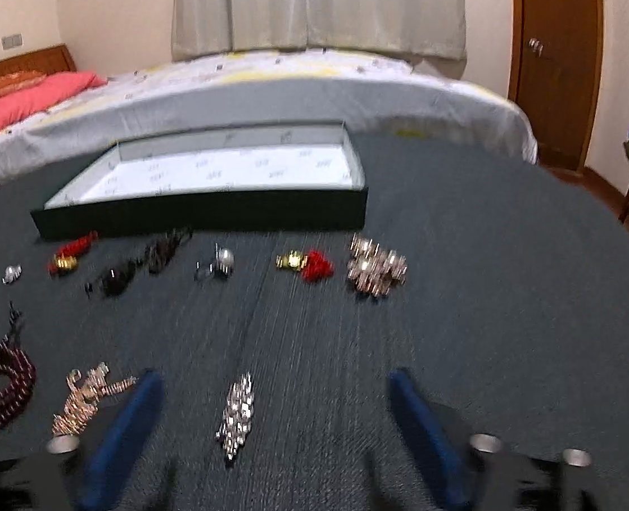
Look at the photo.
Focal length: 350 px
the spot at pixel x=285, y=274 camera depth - 23cm
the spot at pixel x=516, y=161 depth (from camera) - 47cm
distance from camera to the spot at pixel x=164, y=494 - 11cm
